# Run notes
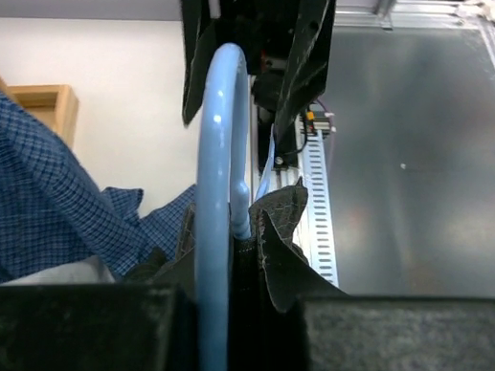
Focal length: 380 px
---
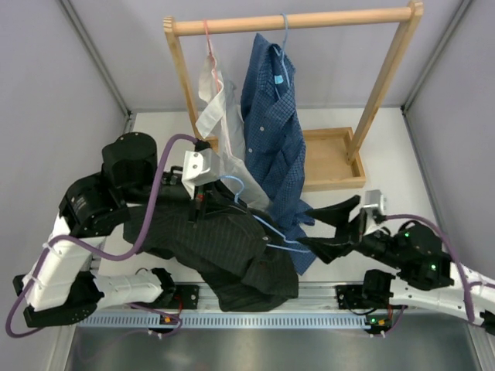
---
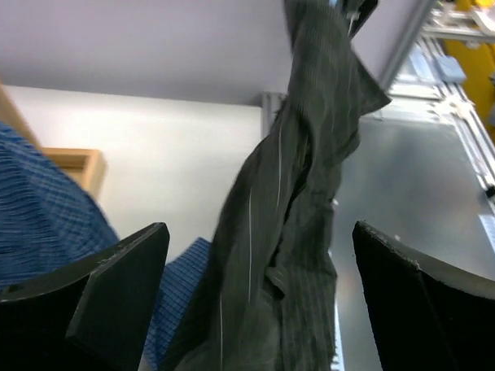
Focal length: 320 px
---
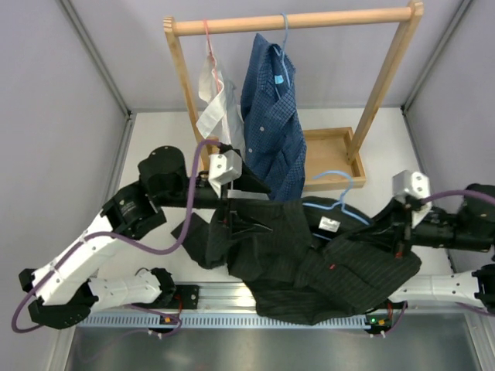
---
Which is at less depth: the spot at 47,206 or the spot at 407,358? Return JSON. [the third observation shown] {"estimate": "spot at 407,358"}
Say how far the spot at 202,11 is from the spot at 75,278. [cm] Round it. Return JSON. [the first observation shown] {"estimate_cm": 30}
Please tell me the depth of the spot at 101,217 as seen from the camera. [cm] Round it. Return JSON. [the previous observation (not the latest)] {"estimate_cm": 31}
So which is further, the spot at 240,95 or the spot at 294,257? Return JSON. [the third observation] {"estimate": "spot at 240,95"}
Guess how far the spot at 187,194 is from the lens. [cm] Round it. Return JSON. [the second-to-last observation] {"estimate_cm": 64}
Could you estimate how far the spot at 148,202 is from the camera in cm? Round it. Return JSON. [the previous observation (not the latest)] {"estimate_cm": 62}
